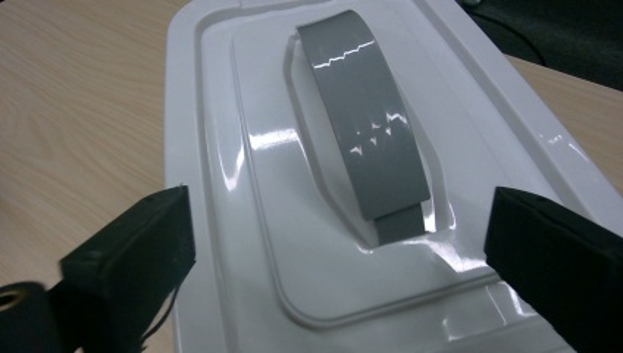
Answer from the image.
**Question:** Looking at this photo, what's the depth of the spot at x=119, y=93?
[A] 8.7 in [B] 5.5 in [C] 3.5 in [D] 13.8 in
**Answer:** D

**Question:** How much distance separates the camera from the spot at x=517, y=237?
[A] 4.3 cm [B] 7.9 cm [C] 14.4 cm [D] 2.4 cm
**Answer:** B

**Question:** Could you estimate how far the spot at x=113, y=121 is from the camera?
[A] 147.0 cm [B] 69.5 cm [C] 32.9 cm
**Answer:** C

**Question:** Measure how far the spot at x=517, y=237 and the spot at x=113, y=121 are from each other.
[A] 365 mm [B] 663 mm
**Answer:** A

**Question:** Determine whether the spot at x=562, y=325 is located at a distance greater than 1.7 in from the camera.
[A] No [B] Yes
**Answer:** B

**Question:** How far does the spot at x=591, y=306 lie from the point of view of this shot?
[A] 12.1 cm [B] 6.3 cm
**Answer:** B

